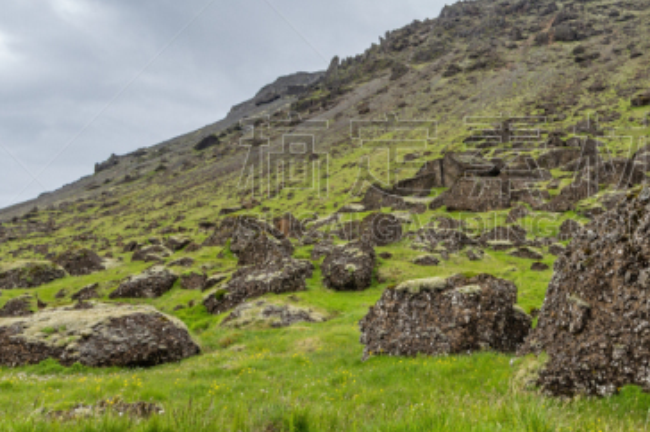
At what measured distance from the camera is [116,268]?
77207 mm

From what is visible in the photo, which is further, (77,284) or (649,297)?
(77,284)

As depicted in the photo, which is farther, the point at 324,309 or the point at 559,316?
the point at 324,309

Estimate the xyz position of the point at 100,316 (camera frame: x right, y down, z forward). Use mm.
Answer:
(-9518, 4484, 28424)

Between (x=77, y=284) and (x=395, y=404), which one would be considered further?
(x=77, y=284)

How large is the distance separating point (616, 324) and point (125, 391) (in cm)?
1267

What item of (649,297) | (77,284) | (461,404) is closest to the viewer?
(461,404)

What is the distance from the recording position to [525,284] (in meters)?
43.2

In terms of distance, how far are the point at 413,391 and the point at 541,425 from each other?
31.8 ft

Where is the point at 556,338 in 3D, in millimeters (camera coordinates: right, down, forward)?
(6248, 3306, 14023)

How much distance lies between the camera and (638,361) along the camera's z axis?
12.1m

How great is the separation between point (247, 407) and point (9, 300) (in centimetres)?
4739

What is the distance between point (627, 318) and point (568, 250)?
3040mm

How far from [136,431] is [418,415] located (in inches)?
132

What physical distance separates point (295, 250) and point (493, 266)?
69.9ft

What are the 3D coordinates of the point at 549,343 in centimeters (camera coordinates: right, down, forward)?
(615, 350, 1428)

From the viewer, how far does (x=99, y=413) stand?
8.87 metres

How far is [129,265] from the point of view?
263 feet

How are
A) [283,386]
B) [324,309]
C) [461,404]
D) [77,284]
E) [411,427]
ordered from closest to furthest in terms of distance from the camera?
[411,427]
[461,404]
[283,386]
[324,309]
[77,284]

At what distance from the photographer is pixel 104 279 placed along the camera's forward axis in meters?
65.7

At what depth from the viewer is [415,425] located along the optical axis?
6.11 metres

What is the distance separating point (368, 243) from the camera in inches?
2516

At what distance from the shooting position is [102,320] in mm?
28098
